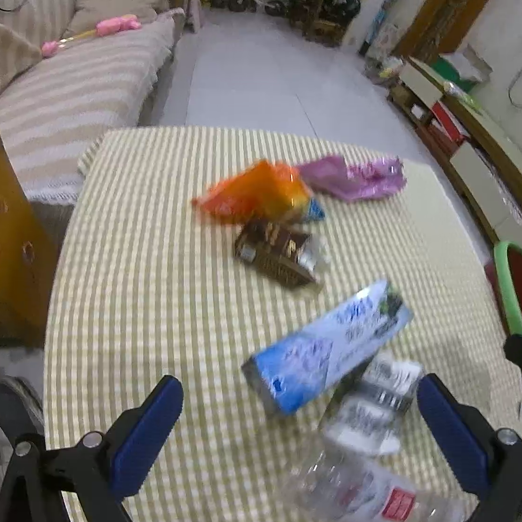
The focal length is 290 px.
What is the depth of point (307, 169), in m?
0.30
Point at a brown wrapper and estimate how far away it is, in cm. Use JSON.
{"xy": [277, 254], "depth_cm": 24.7}
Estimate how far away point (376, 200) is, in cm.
36.0
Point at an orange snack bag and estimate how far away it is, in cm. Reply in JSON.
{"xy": [256, 193], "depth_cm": 22.3}
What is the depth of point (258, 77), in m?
1.33
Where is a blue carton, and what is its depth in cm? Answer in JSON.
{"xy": [327, 346], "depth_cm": 20.9}
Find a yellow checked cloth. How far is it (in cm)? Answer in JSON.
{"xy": [153, 292], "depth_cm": 22.1}
